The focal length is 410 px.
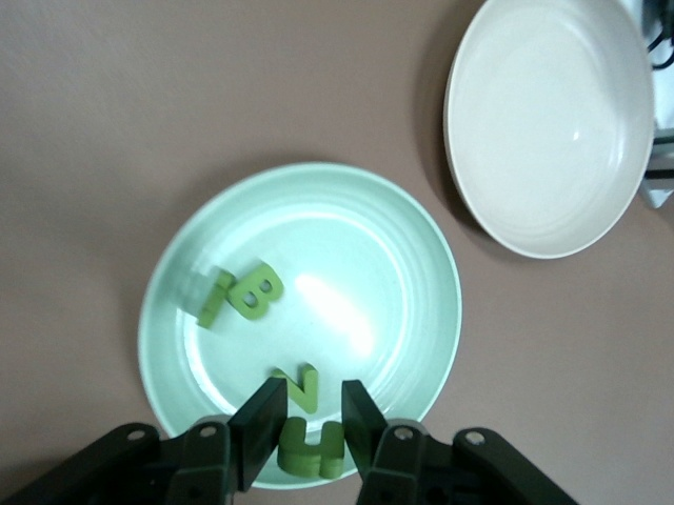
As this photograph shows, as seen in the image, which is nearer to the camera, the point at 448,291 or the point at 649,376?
the point at 448,291

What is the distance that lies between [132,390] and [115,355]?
2.4cm

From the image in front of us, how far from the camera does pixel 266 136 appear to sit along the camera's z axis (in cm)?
24.4

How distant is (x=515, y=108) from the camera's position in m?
0.306

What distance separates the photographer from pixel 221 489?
0.282 feet

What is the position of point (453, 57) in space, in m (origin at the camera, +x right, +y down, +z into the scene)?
(0.079, -0.139, 0.282)

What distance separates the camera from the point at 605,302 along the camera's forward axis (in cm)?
37.8

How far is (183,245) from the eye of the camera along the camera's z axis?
0.212 metres

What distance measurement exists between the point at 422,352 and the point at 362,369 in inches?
1.76

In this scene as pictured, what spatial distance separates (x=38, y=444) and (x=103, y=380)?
4.6 centimetres

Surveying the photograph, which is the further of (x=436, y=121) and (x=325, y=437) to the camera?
(x=436, y=121)

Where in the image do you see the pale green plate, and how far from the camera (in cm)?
[348,242], 26.8 cm

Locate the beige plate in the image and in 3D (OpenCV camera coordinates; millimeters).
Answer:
(548,126), at (164, -103, 319)

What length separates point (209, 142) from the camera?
23.3 centimetres

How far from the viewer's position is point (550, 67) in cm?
31.2

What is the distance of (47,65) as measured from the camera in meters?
0.201

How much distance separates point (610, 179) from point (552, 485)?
0.324 meters

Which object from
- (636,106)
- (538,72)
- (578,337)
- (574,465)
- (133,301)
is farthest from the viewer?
(574,465)

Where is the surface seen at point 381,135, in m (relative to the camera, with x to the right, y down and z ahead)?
(0.027, -0.081, 0.271)
